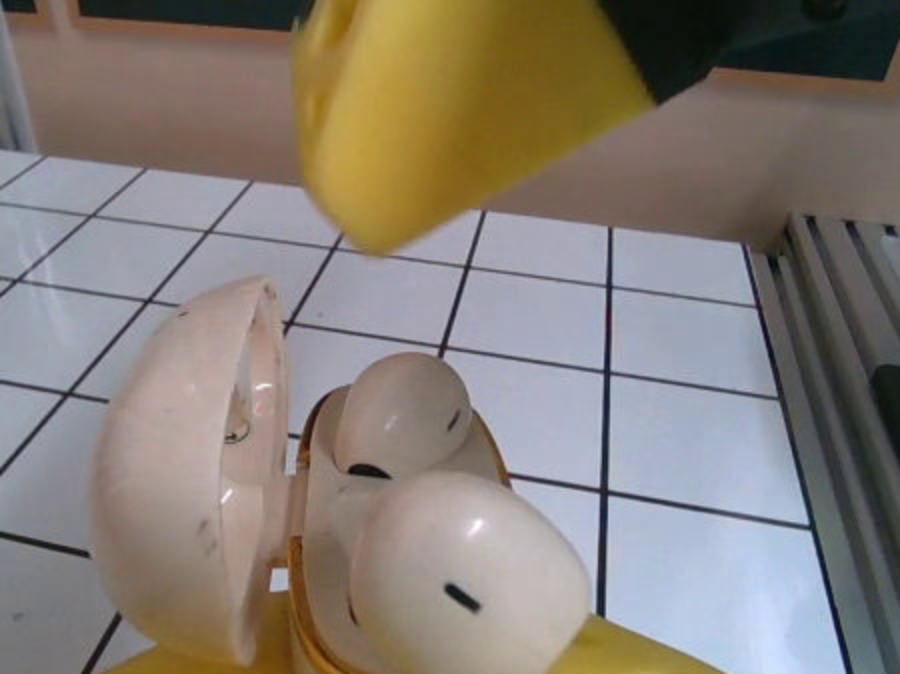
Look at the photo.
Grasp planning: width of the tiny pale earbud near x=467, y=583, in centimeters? 1.9 cm
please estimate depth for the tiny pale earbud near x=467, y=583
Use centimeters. 5.9 cm
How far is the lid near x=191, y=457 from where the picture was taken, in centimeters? 6.5 cm
